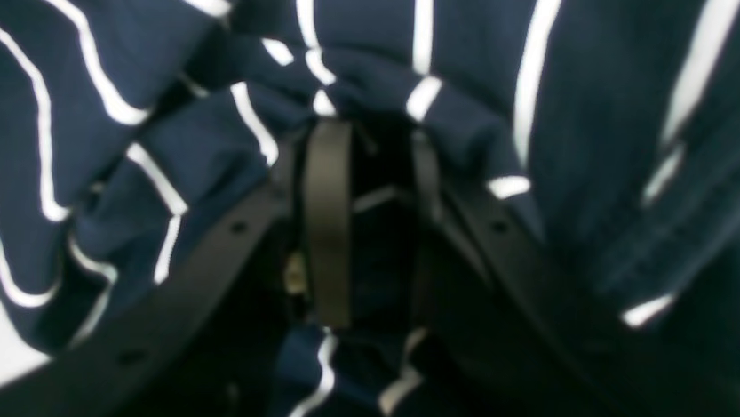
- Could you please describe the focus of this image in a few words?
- Soft, with blurry gripper fingers
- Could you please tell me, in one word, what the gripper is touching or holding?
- Cloth
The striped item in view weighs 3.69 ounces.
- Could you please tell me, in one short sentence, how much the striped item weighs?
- The striped item weighs 3.69 ounces.
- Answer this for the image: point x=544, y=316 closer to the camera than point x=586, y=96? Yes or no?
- yes
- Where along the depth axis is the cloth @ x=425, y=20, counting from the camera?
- about 10.3 centimeters
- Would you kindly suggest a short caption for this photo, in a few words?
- Gripper at crumpled striped navy cloth
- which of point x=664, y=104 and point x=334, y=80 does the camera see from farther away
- point x=334, y=80
